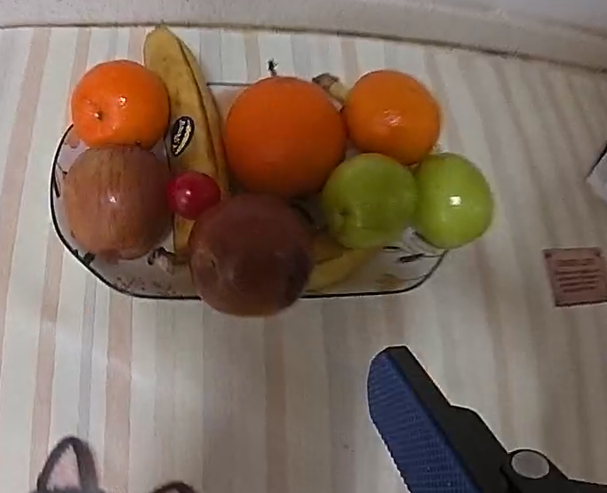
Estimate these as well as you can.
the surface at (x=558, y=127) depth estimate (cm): 49.8
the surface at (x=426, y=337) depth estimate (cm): 37.4
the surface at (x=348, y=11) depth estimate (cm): 44.5
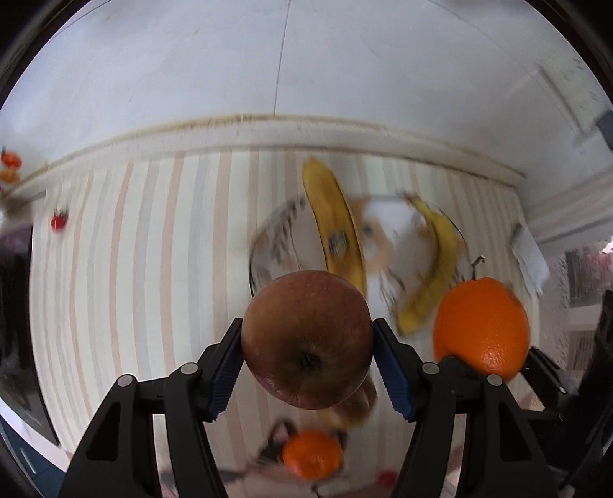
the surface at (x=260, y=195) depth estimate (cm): 26.6
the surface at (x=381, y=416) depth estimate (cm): 24.1
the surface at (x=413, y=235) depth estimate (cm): 28.3
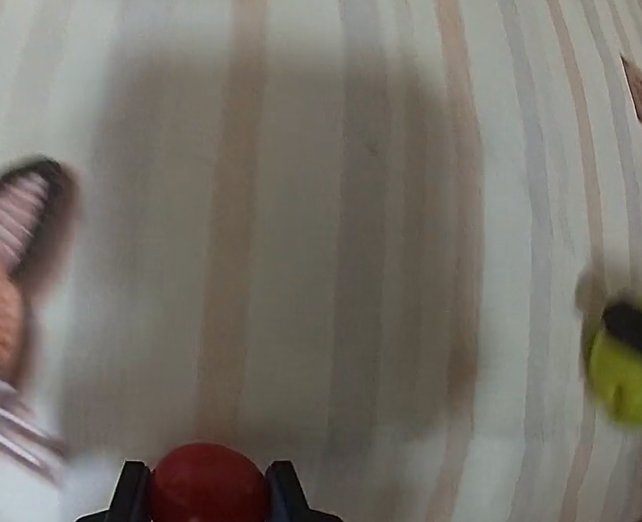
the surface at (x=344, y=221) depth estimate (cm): 14.6
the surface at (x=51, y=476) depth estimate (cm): 10.6
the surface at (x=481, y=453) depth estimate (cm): 15.6
